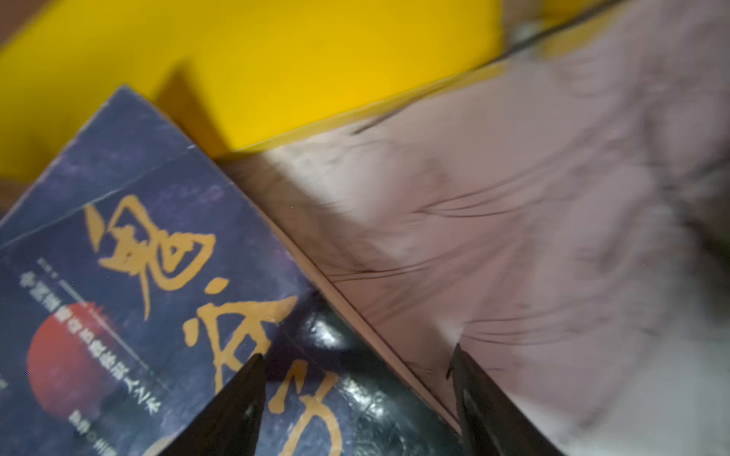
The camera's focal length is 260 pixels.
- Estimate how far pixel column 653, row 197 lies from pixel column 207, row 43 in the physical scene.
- 17.0 cm
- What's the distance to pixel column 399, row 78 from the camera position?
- 8.8 cm
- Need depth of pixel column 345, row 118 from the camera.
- 10.0 cm
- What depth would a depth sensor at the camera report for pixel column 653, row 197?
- 7.6 cm
